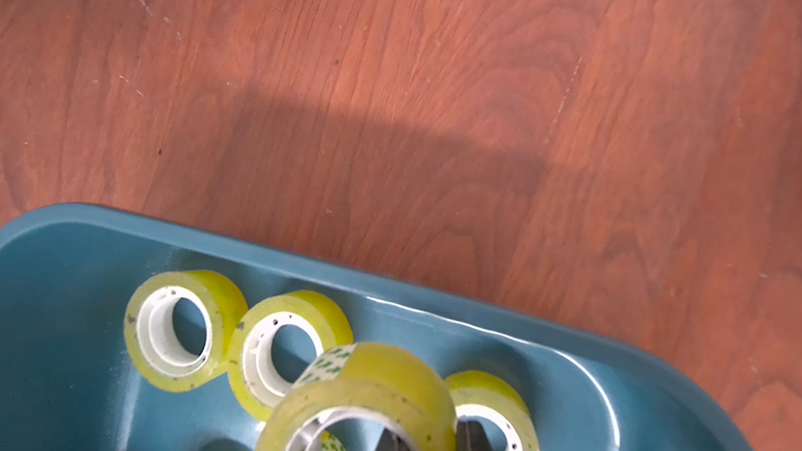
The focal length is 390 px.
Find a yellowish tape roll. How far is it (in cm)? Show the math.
Position in the image: (176, 369)
Edges: (126, 309), (228, 344)
Apparent size = sqrt((228 - 126)**2 + (344 - 309)**2) = 108 px
Physical size ~ 4.8 cm
Distance from the camera = focal length * physical size / apparent size = 390 * 4.8 / 108 = 17.3 cm
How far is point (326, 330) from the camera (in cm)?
15.3
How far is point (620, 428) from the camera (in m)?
0.15
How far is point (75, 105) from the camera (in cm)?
19.0
